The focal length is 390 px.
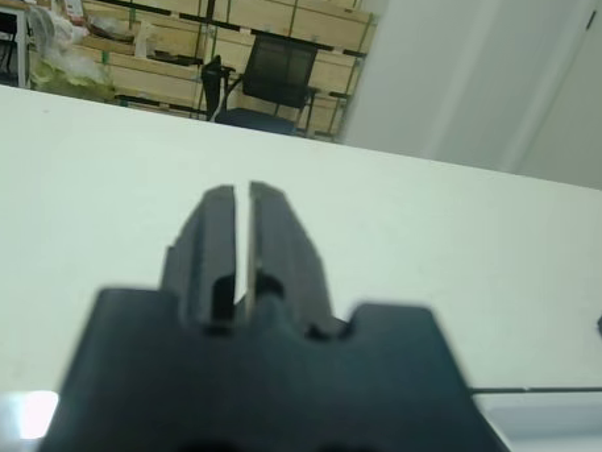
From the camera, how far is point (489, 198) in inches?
23.36

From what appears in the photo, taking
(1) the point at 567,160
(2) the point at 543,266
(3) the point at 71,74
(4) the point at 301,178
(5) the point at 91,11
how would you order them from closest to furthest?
(2) the point at 543,266 < (4) the point at 301,178 < (3) the point at 71,74 < (5) the point at 91,11 < (1) the point at 567,160

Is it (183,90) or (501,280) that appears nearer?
(501,280)

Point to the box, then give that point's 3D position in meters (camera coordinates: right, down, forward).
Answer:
[578,435], at (0.135, 0.102, 0.210)

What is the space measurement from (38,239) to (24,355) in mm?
101

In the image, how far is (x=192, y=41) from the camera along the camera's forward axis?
104.00 inches

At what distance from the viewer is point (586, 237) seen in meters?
0.535

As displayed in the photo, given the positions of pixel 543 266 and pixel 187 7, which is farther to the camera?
pixel 187 7

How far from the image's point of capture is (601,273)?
1.428 ft

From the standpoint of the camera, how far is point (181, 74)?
246.2 cm

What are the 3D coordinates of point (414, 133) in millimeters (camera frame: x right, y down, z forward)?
(821, -680, 3028)

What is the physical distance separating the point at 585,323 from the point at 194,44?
2.855 metres

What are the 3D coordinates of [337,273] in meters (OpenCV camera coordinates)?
(0.027, 0.035, 0.296)

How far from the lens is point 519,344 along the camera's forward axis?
277mm

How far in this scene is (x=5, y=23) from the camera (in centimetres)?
268.8

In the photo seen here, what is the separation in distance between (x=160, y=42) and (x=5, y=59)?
1.425 m

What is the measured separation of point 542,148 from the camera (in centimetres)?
300.6

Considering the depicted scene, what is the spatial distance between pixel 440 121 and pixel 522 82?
567mm
